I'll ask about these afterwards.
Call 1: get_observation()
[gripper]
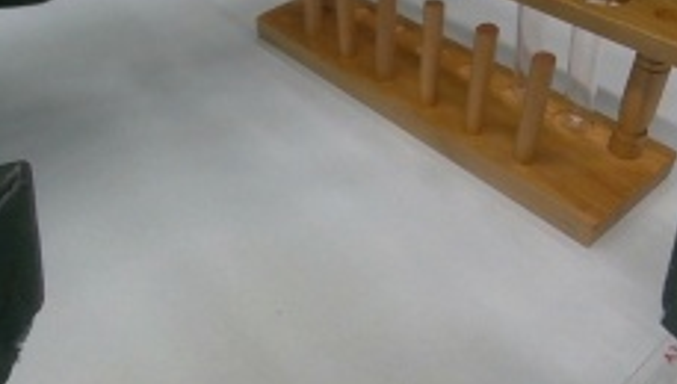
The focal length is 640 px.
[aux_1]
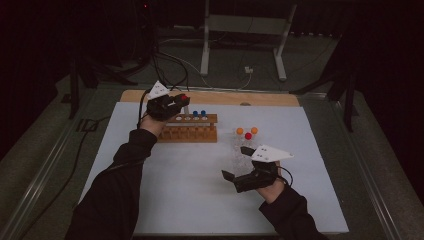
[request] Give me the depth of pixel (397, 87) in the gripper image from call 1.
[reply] ~0.347 metres
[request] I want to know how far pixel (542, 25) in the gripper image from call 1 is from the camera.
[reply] ~0.307 metres
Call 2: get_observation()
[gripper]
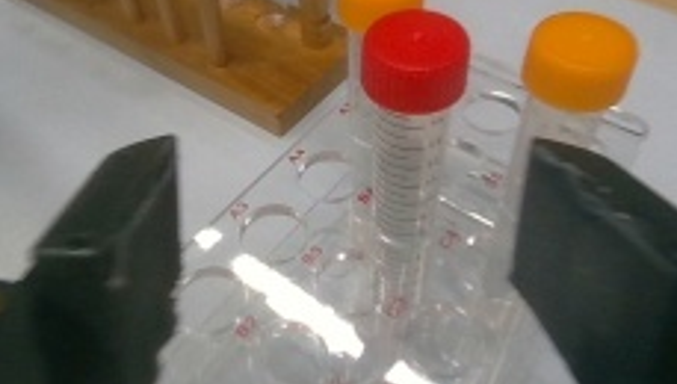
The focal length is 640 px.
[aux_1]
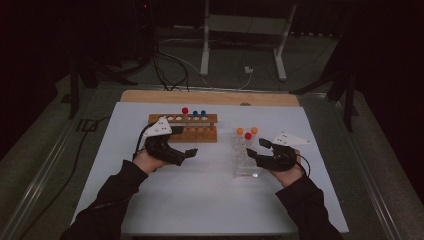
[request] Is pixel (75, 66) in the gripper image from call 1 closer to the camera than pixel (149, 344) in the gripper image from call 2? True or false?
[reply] false
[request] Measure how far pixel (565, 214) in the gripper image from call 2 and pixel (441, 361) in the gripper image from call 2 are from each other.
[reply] ~0.065 metres
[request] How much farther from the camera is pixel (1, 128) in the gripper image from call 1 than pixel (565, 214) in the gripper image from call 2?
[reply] 0.263 metres
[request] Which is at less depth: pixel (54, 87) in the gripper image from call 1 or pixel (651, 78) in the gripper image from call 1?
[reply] pixel (651, 78) in the gripper image from call 1
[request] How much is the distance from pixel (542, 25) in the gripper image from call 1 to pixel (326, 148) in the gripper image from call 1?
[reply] ~0.120 metres
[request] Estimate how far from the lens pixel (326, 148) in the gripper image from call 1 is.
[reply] ~0.336 metres
